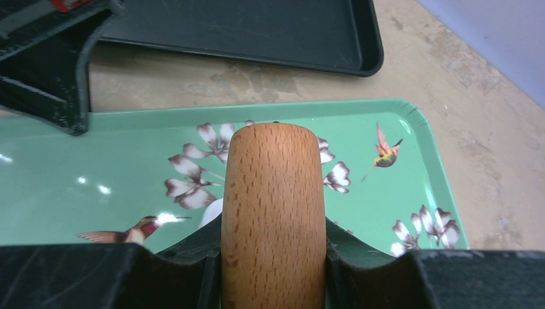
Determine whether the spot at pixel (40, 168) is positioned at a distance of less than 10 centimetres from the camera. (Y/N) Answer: N
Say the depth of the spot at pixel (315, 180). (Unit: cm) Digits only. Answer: 9.8
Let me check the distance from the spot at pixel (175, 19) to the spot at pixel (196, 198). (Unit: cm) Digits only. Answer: 17.5
